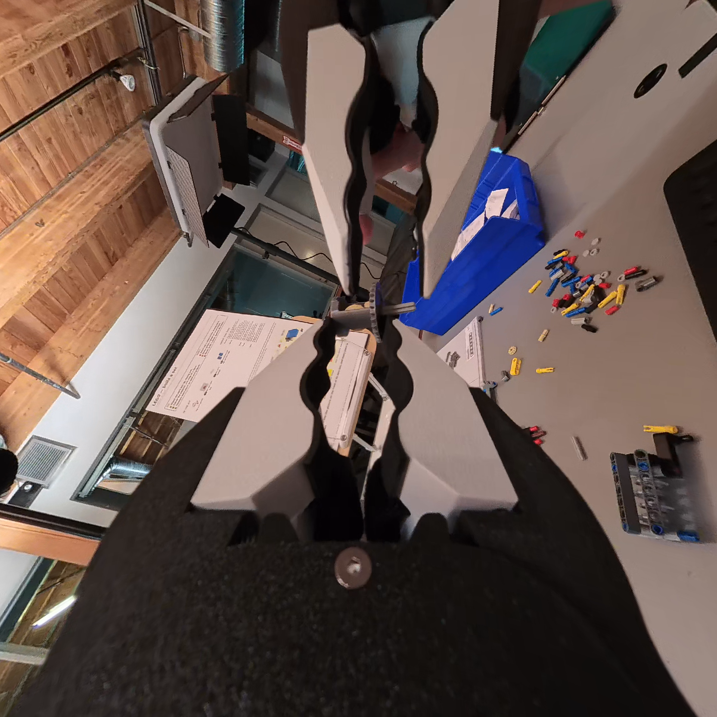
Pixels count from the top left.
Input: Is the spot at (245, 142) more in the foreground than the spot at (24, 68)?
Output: yes
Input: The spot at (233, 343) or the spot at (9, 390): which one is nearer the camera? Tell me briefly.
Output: The spot at (233, 343).
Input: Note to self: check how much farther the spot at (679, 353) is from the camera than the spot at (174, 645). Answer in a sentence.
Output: The gap is 20.1 centimeters.
